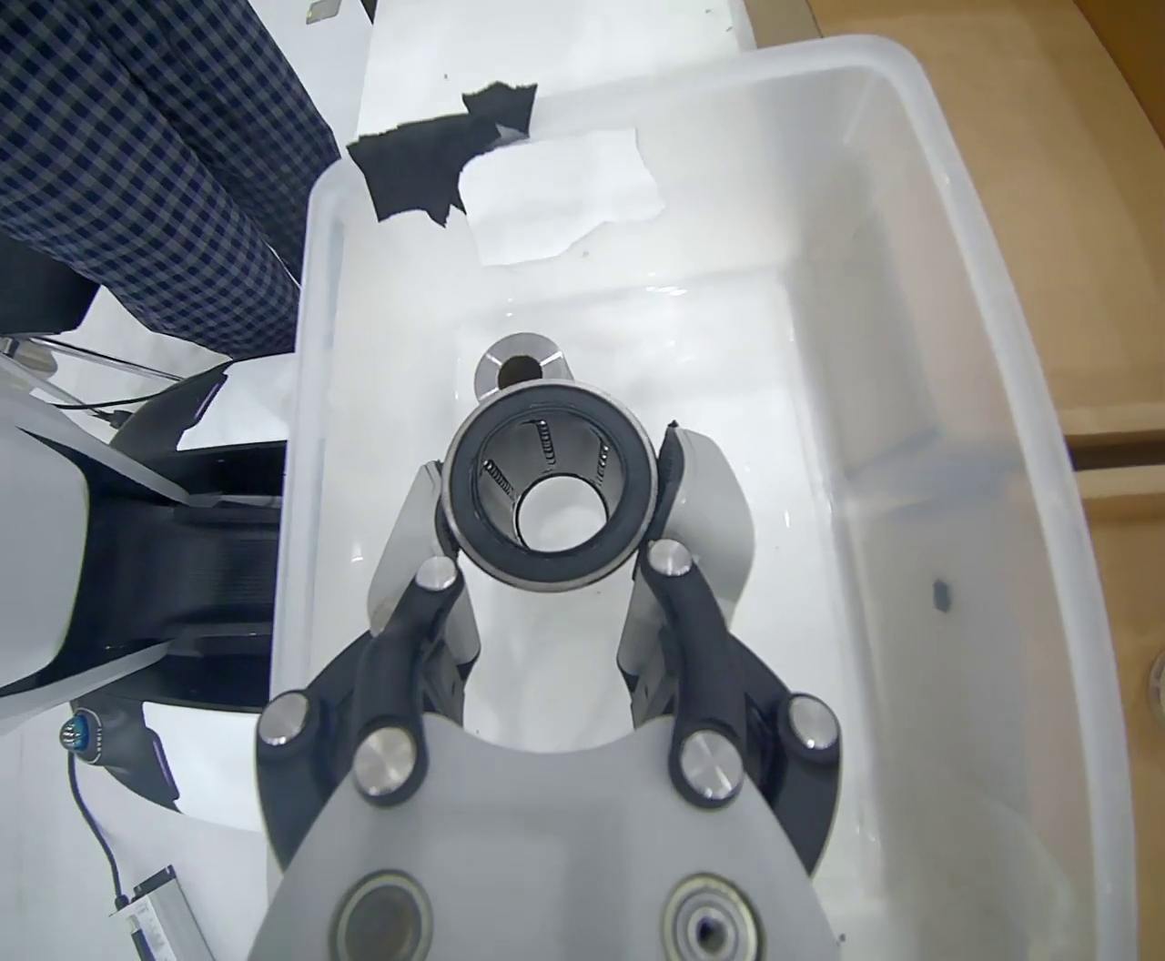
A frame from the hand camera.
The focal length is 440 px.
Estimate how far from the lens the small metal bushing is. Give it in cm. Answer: about 17.0 centimetres
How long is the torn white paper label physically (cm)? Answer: about 7.0 centimetres
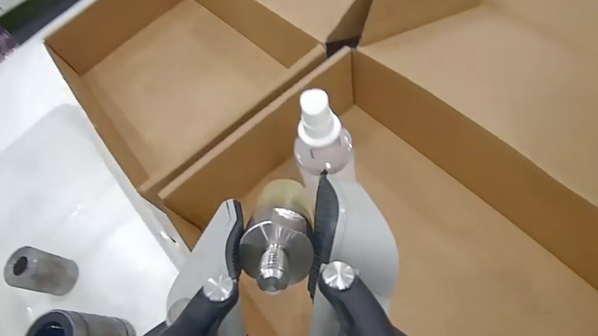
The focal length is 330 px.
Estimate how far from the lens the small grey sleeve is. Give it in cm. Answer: about 29.3 centimetres
